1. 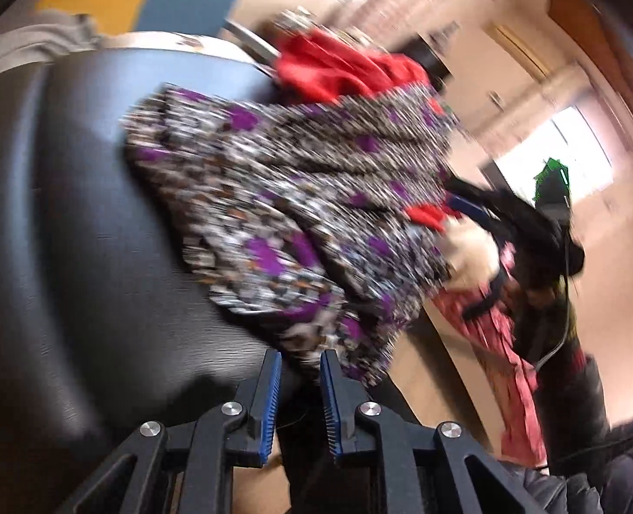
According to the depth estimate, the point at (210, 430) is 5.8 cm from the camera.
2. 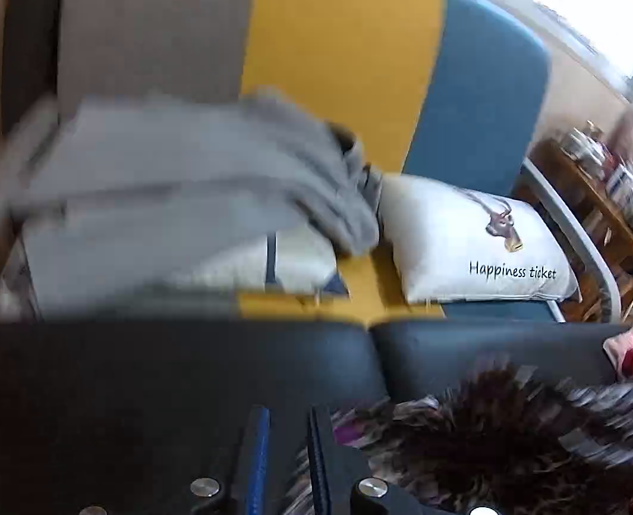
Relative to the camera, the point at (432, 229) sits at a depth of 67.0 cm.
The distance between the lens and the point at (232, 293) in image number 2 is 50.8 cm.
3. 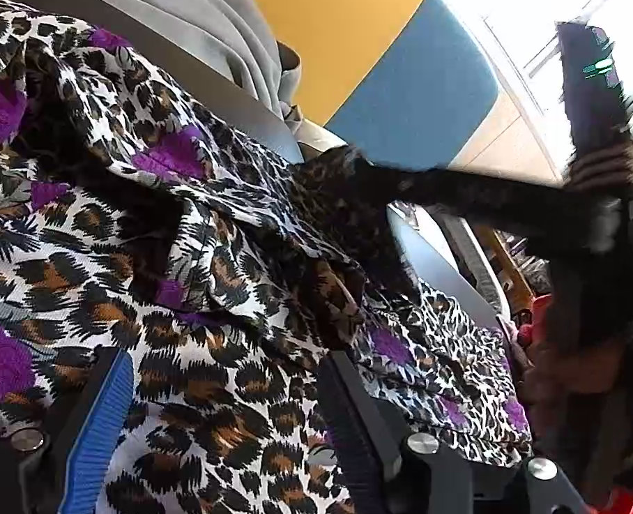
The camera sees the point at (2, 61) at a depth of 12.7 cm.
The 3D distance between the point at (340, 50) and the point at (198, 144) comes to 78.1 cm.
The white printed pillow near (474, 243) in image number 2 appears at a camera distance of 66.6 cm.
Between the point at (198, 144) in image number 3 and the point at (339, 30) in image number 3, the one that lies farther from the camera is the point at (339, 30) in image number 3.
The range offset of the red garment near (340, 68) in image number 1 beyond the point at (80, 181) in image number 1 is 24.3 cm.
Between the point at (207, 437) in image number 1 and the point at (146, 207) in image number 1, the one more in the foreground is the point at (207, 437) in image number 1.
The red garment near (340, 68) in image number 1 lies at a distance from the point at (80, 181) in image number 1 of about 43.2 cm.
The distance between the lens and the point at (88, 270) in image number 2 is 41.2 cm.
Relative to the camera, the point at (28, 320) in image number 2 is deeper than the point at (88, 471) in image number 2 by 6.8 cm.
